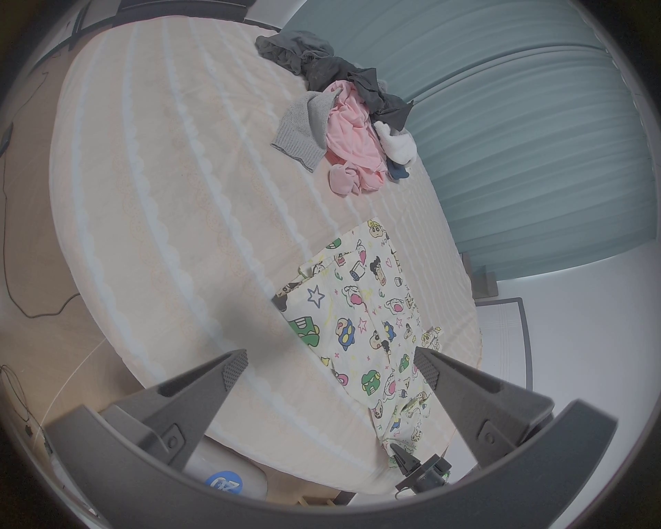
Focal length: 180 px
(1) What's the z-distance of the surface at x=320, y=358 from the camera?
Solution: 225 mm
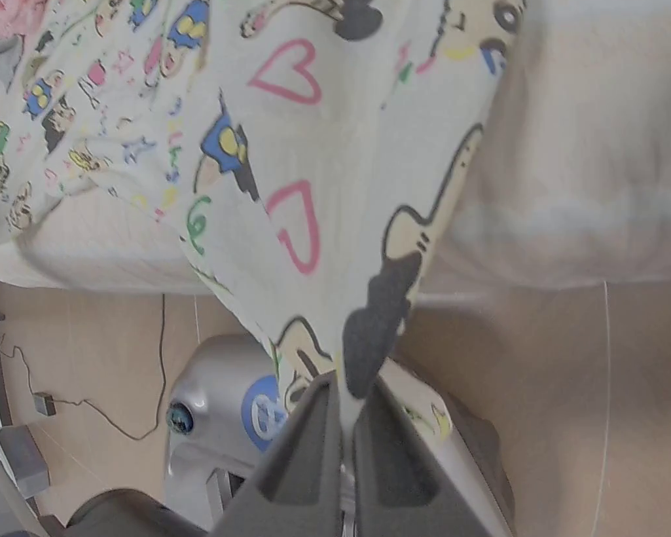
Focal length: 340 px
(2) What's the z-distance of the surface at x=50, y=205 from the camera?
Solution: 253 mm
